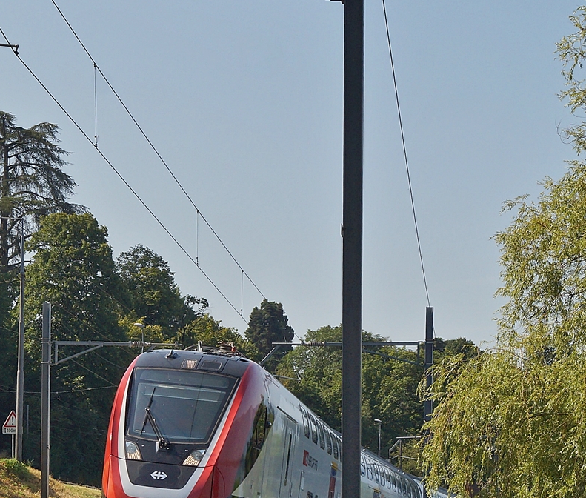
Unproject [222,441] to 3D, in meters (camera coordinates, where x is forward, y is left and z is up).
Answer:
(17.79, 1.13, -3.10)

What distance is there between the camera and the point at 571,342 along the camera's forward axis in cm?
1599

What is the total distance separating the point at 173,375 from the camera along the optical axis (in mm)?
18670

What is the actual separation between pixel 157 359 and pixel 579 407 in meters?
7.38

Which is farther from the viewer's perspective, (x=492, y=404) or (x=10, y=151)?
(x=10, y=151)

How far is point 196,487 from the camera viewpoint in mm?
17355

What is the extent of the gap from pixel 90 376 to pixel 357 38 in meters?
61.6

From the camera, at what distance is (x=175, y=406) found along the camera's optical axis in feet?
59.8

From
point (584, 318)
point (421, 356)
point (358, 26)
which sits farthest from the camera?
point (421, 356)

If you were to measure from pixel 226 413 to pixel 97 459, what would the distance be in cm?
5268

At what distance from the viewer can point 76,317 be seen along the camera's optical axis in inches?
2744

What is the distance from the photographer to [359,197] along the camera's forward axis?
36.7 feet

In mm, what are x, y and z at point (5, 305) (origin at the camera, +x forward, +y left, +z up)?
(69507, 18120, -3572)

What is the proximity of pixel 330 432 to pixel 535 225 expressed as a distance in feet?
43.6

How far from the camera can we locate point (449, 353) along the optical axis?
788 inches

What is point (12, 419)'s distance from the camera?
3439cm

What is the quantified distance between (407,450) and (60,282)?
1026 inches

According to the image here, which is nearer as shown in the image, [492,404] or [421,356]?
[492,404]

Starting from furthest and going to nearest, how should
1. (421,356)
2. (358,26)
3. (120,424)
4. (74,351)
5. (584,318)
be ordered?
(74,351) > (421,356) > (120,424) > (584,318) > (358,26)

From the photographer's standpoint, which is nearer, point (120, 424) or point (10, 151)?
point (120, 424)

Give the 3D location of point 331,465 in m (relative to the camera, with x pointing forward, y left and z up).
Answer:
(28.05, -0.98, -5.50)

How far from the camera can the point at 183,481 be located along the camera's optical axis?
686 inches

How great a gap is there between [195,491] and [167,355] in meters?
2.73
